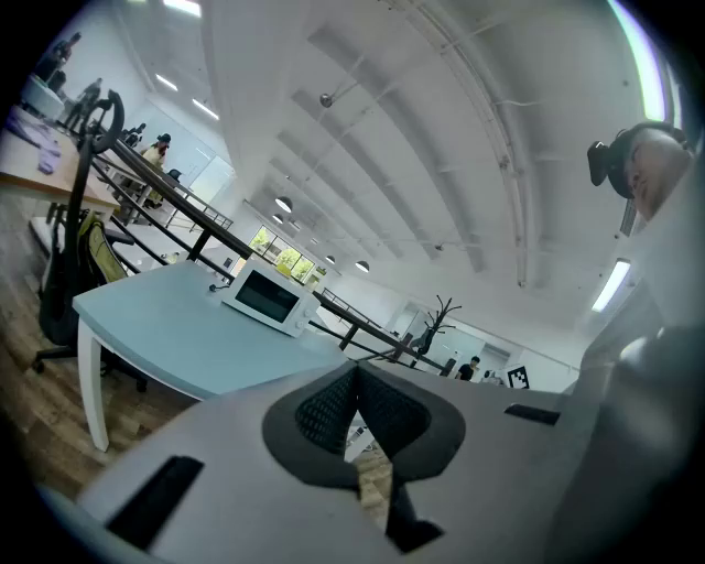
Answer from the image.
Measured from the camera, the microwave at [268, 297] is 73.9 cm away.
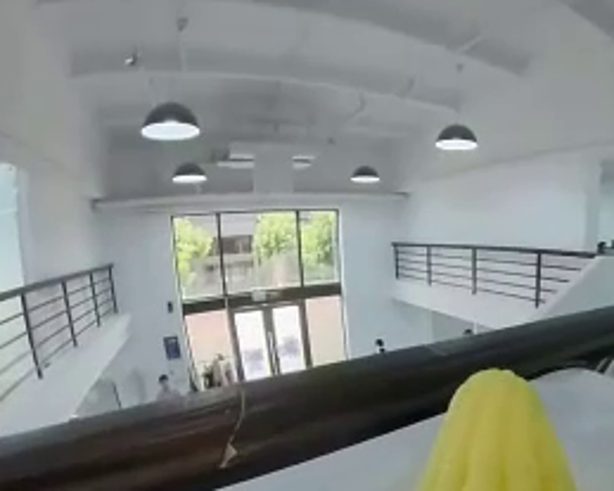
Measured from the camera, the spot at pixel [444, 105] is 507.1 cm away.
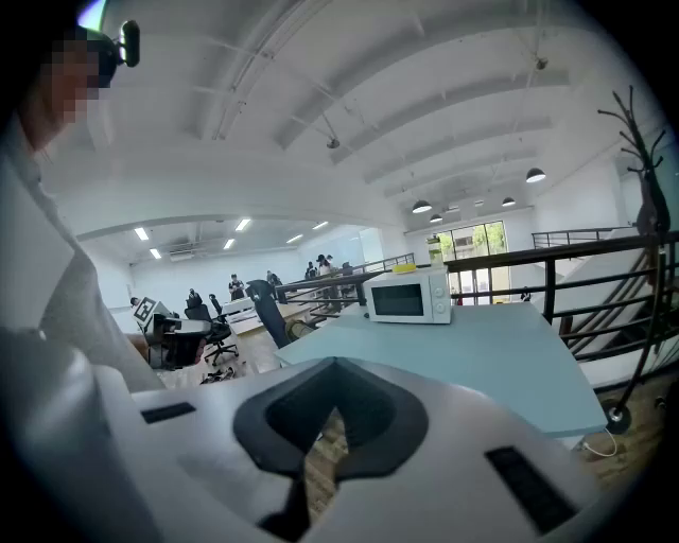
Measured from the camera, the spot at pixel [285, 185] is 256.0 cm away.
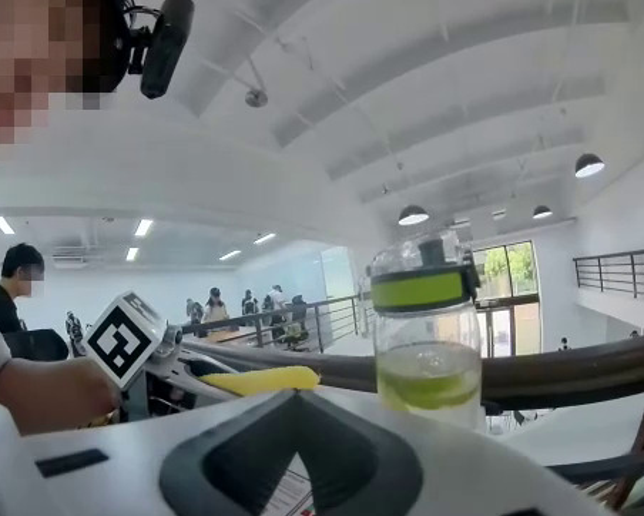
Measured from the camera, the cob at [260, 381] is 22.2 cm away.
